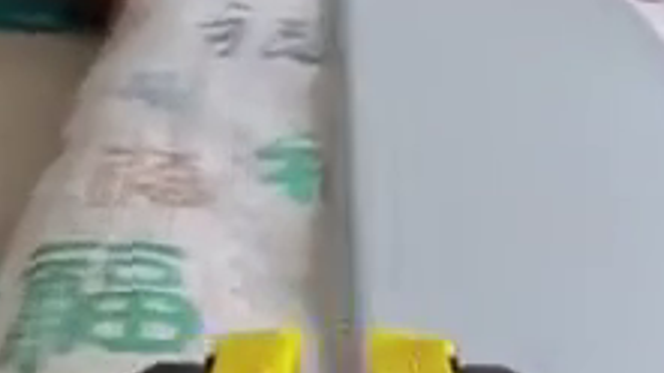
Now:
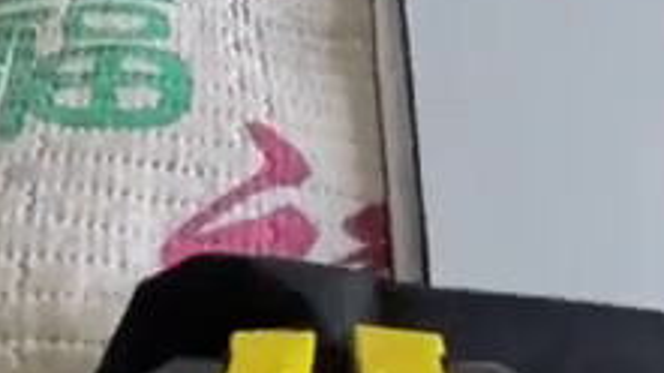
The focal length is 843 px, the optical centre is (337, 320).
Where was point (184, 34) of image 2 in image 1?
[193, 283]
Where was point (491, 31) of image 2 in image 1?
[431, 283]
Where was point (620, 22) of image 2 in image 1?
[539, 270]
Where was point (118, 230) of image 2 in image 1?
out of view
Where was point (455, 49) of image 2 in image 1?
[402, 298]
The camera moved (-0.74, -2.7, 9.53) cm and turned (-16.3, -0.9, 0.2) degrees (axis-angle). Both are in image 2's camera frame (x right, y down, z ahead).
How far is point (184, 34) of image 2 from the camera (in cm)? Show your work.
Match in image 1: (193, 283)
Lens distortion: too large to triangulate
Estimated depth ≈ 33.2 cm
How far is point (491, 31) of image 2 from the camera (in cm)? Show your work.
Match in image 1: (431, 283)
Lens distortion: too large to triangulate
Estimated depth ≈ 36.2 cm
